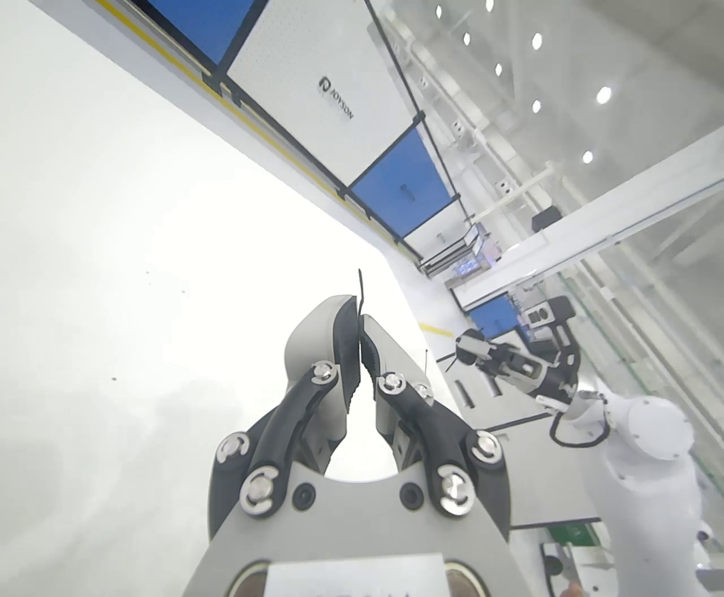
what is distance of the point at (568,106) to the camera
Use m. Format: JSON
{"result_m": 3.592}
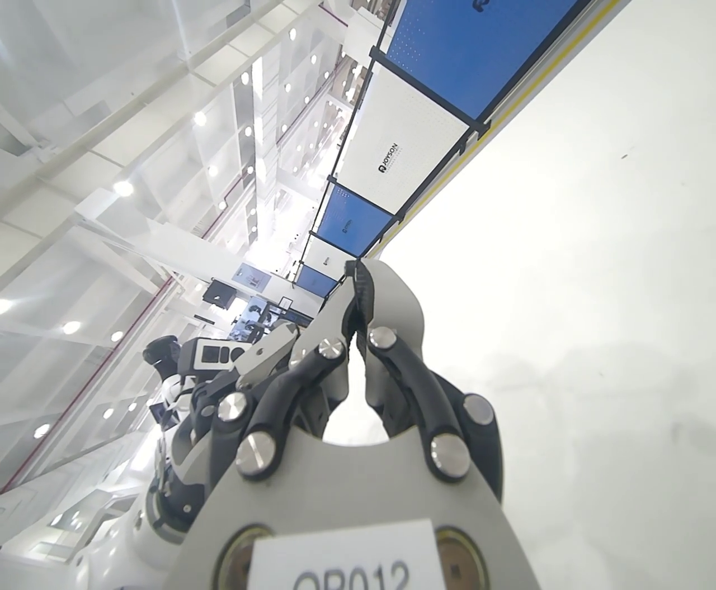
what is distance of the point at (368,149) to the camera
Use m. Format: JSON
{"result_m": 2.563}
